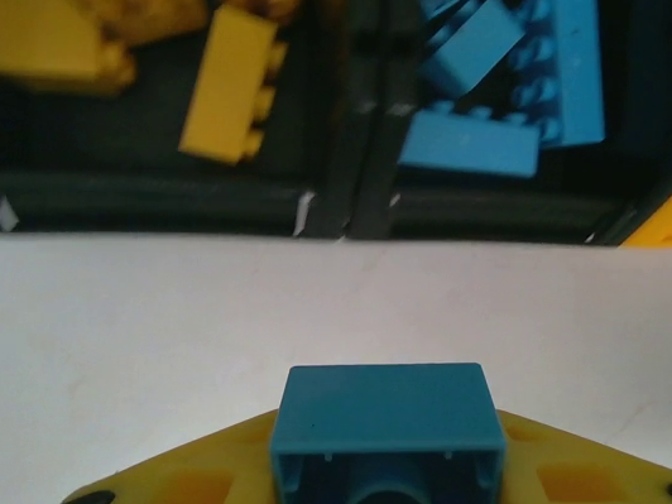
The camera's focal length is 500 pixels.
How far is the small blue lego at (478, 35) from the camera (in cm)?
18.4
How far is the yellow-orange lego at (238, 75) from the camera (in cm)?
16.7
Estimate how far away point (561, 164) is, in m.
0.231
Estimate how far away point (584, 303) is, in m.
0.248
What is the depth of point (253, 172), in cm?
19.8
